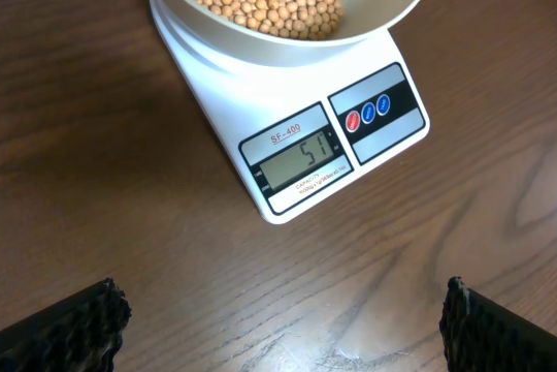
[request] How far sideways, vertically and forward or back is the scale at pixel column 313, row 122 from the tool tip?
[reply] 1.8 cm to the right, 1.0 cm up, 15.7 cm forward.
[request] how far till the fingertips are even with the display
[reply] 14.7 cm.
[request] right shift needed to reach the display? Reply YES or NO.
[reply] YES.
